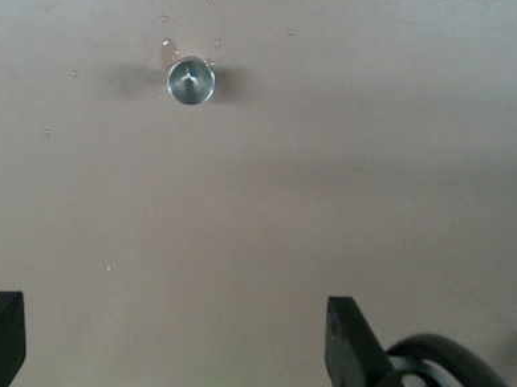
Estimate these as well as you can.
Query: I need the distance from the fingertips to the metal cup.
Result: 38.6cm.
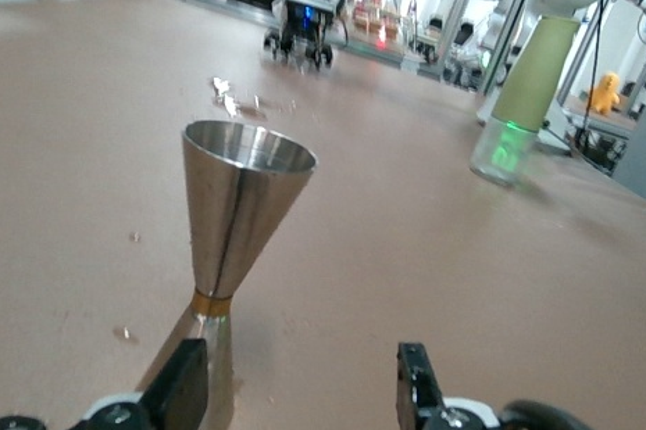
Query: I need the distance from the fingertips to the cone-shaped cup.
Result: 6.7cm.
